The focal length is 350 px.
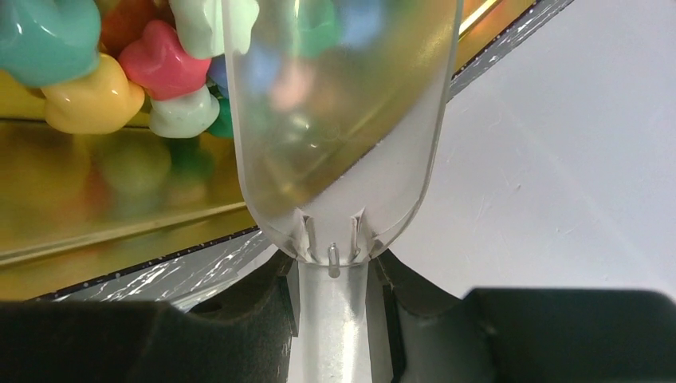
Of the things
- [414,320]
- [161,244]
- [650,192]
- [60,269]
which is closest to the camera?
[414,320]

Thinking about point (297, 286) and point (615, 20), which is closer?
point (297, 286)

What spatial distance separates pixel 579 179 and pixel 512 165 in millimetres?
88

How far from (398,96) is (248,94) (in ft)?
0.149

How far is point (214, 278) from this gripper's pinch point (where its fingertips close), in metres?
0.384

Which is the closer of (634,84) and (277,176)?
(277,176)

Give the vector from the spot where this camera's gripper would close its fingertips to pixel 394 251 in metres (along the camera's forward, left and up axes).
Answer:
(0.379, -0.087, -0.067)

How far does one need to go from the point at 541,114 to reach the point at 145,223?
521mm

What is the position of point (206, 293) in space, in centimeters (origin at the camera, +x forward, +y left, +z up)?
(54.5, 21.0, -15.5)

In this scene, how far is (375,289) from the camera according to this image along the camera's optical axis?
90mm

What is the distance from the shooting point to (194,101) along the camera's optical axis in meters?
0.110

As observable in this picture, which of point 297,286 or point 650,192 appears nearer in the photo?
point 297,286

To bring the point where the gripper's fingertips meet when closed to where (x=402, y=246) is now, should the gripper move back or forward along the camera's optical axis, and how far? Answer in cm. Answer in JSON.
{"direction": "forward", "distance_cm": 37.5}

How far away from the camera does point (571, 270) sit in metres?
0.469

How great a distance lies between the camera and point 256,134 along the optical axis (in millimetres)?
104

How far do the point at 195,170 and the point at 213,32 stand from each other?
0.057 metres

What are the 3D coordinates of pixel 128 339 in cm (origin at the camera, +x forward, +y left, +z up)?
(3.1, 1.9, -1.3)

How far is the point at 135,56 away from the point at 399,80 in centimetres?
7.4

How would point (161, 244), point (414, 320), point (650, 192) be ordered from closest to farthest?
point (414, 320)
point (161, 244)
point (650, 192)

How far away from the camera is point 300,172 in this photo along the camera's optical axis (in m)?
0.109

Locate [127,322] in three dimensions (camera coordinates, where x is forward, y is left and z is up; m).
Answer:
(0.032, 0.020, -0.012)

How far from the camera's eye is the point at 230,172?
14.3 centimetres

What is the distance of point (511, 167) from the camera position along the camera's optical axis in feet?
1.596

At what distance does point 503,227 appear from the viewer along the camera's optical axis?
0.489 m

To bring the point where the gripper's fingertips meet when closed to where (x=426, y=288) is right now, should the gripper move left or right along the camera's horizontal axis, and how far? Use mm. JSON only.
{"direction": "right", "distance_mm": 23}

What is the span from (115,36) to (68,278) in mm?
61

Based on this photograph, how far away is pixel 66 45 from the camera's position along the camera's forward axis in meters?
0.070
